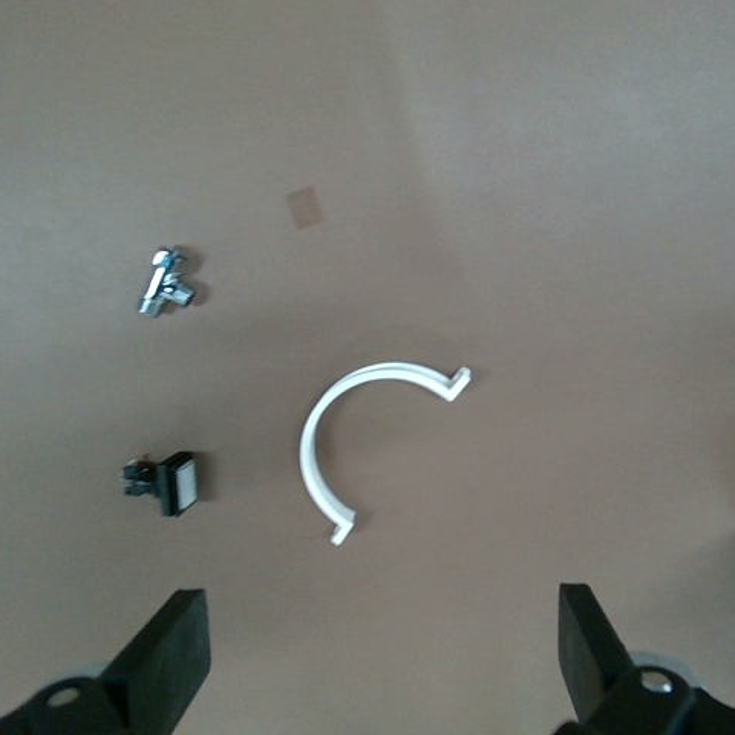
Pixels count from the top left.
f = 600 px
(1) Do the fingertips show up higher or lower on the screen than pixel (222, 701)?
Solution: higher
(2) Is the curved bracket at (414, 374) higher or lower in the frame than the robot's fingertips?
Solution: higher
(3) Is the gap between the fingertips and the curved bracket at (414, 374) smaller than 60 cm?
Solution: yes
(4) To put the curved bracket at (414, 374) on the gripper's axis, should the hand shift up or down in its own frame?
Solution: up
